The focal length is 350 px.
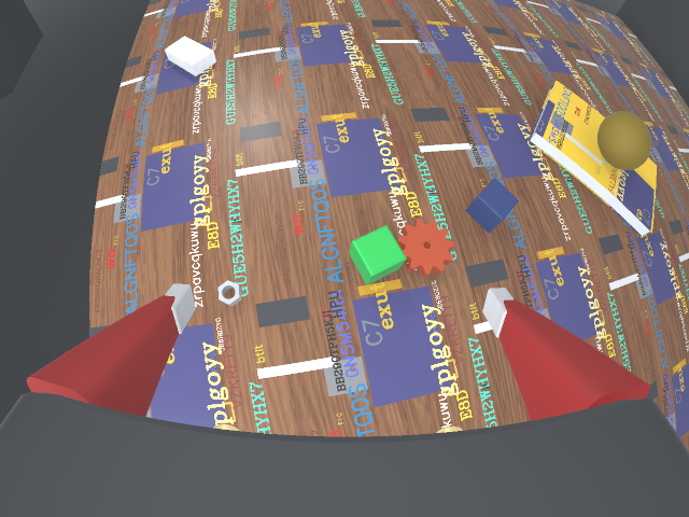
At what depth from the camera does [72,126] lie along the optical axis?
49.07 inches

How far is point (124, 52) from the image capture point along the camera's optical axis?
142.4 cm

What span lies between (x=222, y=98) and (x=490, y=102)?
0.289 meters

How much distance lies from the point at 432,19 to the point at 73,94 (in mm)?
1927

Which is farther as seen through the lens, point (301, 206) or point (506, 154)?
point (506, 154)

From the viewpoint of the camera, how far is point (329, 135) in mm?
303

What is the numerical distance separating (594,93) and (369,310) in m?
0.464

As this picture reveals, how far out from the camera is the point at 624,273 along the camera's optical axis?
282mm

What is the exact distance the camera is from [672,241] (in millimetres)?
303

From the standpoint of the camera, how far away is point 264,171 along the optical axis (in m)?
0.287

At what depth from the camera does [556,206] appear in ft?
0.980

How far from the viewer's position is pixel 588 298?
0.270 m

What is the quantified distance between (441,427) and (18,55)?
2.987 metres

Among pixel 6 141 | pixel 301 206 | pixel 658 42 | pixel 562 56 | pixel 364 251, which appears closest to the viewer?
pixel 364 251

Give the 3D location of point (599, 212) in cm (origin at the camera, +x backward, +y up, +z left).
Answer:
(-30.2, 5.0, -27.7)

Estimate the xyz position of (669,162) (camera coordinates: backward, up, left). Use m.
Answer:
(-0.352, 0.149, -0.502)

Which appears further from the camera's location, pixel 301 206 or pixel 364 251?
pixel 301 206

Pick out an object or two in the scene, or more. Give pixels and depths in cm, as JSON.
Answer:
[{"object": "gear", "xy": [431, 251], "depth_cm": 26.2}, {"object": "block", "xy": [377, 254], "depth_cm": 23.9}, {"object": "nut", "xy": [225, 289], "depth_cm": 24.9}, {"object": "ball", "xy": [624, 140], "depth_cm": 25.6}, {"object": "book", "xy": [586, 162], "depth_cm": 30.1}]
